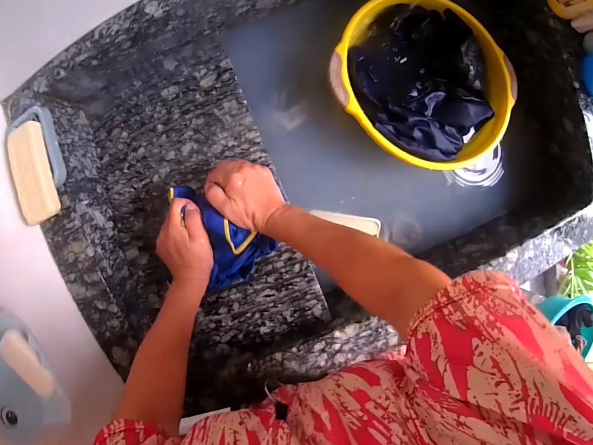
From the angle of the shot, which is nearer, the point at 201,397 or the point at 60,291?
the point at 60,291

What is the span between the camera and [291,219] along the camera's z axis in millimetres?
405

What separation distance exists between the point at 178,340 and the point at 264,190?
0.215 meters

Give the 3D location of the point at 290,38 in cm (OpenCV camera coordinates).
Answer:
(-1.0, -31.7, 51.0)

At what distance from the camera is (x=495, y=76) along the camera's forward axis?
0.474m

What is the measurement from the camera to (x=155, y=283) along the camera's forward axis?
49.9cm

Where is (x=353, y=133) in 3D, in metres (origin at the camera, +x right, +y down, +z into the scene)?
(0.095, -0.150, 0.539)

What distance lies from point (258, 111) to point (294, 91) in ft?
0.230

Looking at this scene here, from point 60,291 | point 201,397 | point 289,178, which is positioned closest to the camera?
point 60,291

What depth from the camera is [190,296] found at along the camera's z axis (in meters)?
0.401

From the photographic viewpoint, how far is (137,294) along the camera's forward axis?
0.490m

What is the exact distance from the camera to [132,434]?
9.32 inches

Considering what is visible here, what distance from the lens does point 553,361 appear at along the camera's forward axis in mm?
138

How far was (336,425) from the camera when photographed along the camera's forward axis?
0.597 feet

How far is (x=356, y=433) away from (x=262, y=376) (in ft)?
0.929

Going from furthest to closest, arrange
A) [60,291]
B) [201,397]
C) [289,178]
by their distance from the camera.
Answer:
[289,178]
[201,397]
[60,291]

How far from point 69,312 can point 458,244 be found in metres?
0.645

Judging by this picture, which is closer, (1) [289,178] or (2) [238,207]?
(2) [238,207]

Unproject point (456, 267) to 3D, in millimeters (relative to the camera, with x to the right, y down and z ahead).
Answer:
(257, 69, 484)

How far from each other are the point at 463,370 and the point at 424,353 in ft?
0.142

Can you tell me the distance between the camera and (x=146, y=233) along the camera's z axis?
1.667 ft

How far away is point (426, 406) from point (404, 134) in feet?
1.312
